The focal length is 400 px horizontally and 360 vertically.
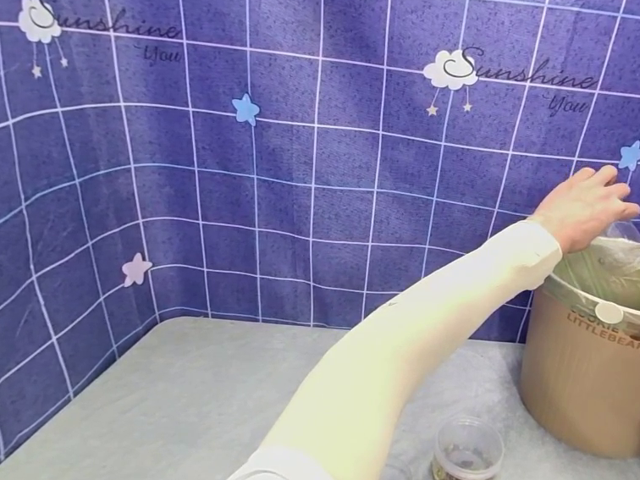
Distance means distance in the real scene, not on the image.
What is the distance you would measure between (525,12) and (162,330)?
0.871 meters

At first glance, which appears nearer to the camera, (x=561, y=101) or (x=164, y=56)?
(x=561, y=101)

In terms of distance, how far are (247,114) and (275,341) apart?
0.449 metres

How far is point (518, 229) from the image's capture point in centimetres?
38.8

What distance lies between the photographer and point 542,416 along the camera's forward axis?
0.563m

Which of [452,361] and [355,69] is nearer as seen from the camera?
[355,69]

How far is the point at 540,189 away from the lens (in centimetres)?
56.8

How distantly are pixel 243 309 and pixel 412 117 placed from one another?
1.808ft

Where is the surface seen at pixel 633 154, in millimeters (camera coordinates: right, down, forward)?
(485, -147, 534)

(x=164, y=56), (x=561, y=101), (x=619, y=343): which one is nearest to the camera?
(x=619, y=343)

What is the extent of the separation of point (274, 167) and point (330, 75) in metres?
0.189

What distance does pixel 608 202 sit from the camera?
393 mm

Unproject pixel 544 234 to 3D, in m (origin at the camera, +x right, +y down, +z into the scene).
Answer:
(0.226, -0.005, 0.372)

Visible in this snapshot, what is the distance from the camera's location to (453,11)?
494 millimetres

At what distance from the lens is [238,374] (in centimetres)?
73.0

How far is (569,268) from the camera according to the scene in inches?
23.27

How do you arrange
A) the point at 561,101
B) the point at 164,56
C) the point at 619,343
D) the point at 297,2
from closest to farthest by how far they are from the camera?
1. the point at 619,343
2. the point at 561,101
3. the point at 297,2
4. the point at 164,56

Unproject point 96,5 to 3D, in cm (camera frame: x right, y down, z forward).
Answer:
(-30.7, -36.7, 63.3)

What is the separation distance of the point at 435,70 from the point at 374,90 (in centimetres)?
10.3

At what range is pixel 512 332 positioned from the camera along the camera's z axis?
74.8 cm

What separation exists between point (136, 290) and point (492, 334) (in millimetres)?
676

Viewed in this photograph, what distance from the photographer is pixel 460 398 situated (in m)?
0.638

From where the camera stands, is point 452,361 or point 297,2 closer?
point 297,2
